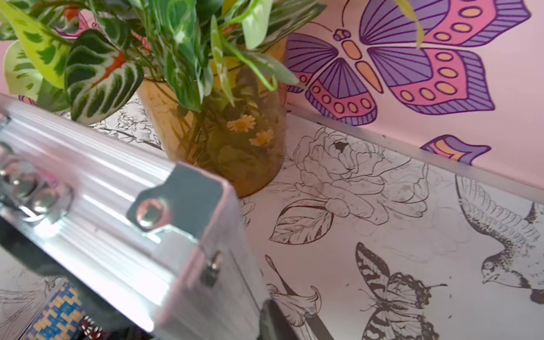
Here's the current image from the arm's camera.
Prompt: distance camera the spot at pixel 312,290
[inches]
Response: 11.9in.

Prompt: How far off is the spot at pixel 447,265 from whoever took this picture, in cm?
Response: 31.5cm.

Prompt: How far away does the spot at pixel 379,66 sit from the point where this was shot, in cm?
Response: 37.5cm.

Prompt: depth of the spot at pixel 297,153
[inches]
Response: 15.6in.

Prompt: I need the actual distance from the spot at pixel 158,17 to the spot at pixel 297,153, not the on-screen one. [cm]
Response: 26.1cm.

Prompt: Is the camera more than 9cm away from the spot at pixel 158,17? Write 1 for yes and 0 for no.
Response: 1

